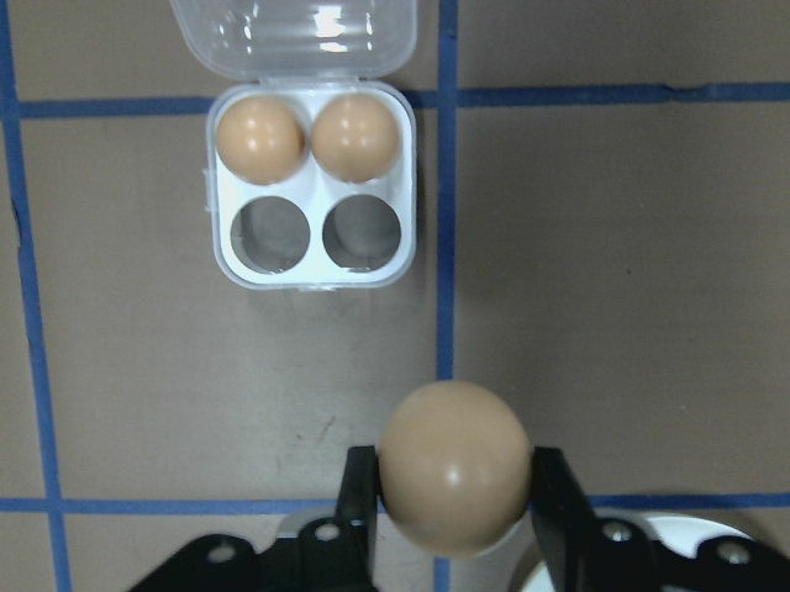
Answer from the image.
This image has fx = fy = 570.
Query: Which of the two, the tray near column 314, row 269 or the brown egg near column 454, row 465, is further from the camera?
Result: The tray, I'd say.
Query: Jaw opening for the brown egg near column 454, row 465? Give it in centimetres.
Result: Something like 3.8 cm.
